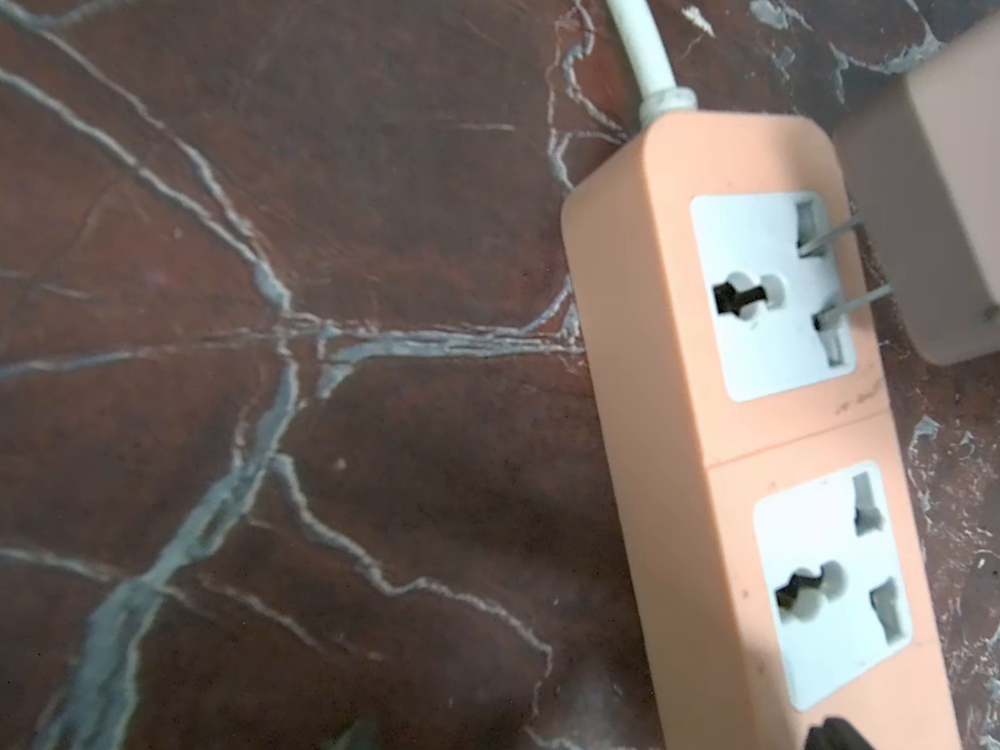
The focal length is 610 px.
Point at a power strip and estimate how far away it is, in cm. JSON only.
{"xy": [752, 443], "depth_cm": 10.5}
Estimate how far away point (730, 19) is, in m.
0.156
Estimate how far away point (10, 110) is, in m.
0.086
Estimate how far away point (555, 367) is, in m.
0.122
